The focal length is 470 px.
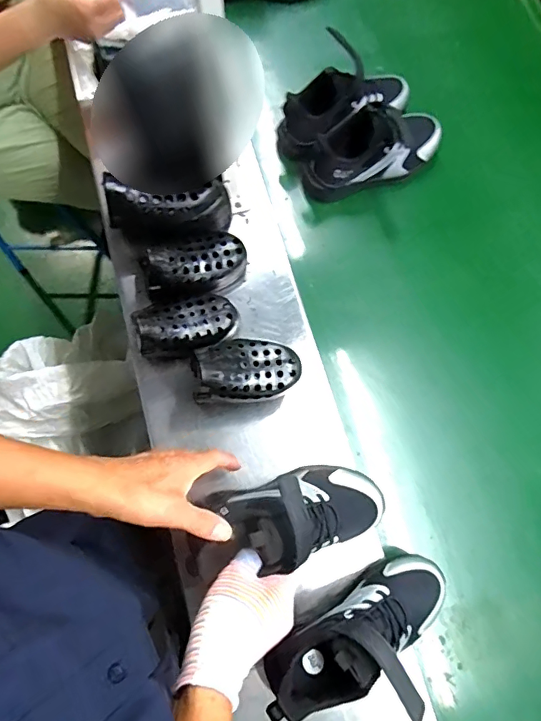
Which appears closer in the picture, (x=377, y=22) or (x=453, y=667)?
(x=453, y=667)

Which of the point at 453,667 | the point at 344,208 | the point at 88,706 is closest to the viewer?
the point at 88,706

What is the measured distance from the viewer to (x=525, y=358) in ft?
2.188

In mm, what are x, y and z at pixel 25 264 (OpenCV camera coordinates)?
(-762, -298, 1449)

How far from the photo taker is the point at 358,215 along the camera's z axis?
717 mm

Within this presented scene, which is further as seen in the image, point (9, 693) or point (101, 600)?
point (101, 600)

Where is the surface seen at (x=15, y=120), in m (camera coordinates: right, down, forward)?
(-0.477, -0.449, 0.872)

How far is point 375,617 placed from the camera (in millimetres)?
470

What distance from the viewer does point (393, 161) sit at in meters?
0.676

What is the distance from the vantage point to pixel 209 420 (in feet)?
1.956

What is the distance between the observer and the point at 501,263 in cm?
70.0

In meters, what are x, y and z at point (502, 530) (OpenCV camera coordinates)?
(0.292, 0.213, 0.586)

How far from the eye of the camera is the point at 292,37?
82.0cm

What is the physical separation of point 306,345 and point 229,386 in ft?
0.518

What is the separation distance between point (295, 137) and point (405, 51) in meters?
0.277

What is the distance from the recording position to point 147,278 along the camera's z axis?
593 millimetres

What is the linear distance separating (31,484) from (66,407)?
0.771 meters

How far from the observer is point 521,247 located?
0.699m

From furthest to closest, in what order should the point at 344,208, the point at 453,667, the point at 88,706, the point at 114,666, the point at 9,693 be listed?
the point at 344,208, the point at 453,667, the point at 114,666, the point at 88,706, the point at 9,693

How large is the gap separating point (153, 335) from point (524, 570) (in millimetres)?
533

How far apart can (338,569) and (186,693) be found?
267mm

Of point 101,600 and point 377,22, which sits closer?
point 101,600

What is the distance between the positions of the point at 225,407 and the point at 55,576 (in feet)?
1.000
